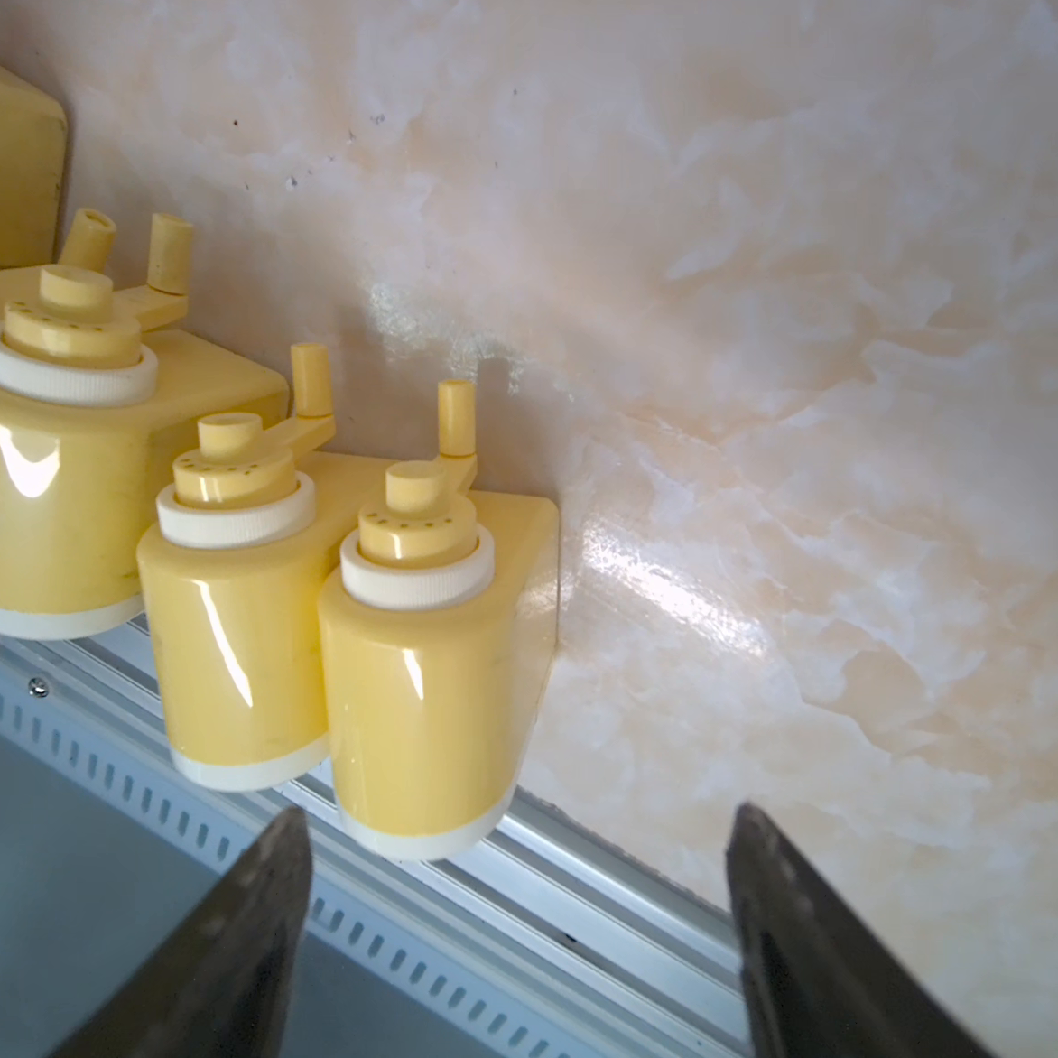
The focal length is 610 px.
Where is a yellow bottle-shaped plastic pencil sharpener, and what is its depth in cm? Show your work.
Position in the image: (440, 593)
Edge pixels: (438, 458), (438, 858)
Size in pixels = 858 - 458 = 400 px
True size ≈ 8.6 cm
Distance = focal length * true size / size in pixels = 610 * 8.6 / 400 = 13.1 cm
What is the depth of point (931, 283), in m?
0.154
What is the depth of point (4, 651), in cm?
28.8
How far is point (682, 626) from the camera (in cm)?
20.0
